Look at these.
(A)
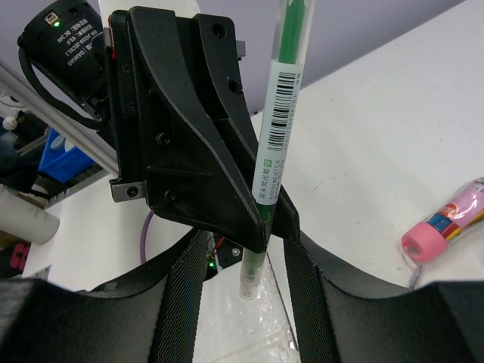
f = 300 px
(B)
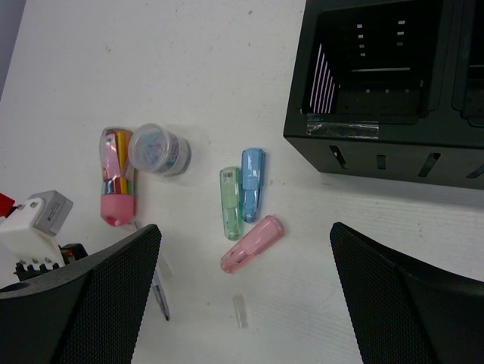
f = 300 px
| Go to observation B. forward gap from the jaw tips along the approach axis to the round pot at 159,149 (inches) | 7.0 |
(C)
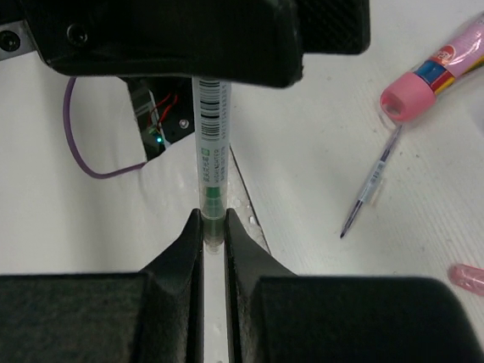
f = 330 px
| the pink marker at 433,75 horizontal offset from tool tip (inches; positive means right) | 8.3 |
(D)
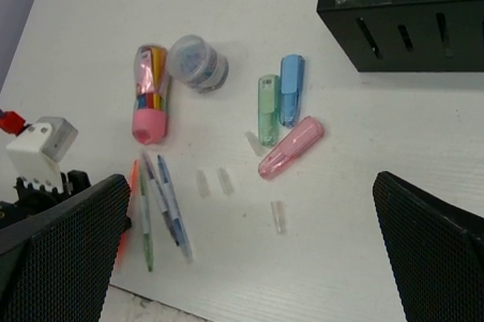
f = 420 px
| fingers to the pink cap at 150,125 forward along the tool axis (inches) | 9.8 |
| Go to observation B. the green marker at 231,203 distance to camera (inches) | 13.6 |
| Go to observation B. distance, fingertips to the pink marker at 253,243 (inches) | 7.1 |
